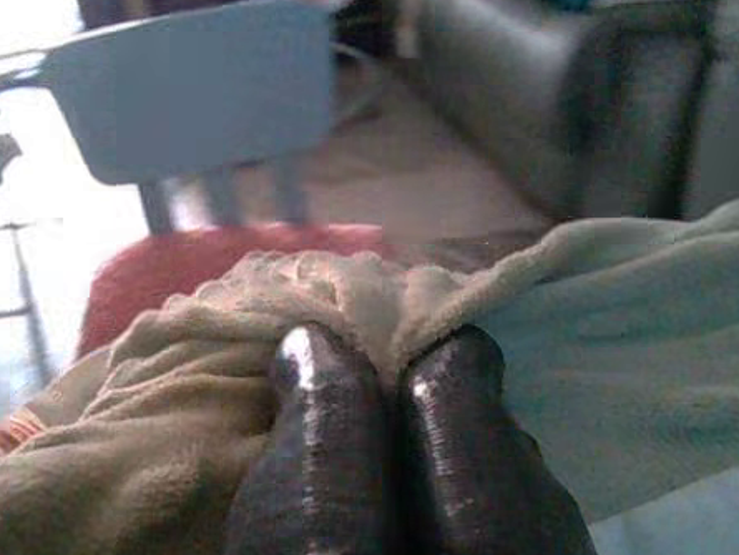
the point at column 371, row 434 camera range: 6.9 cm
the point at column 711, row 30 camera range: 92.6 cm
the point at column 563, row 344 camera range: 11.4 cm
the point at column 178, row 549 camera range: 8.0 cm
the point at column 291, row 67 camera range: 87.5 cm
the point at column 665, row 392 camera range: 11.3 cm
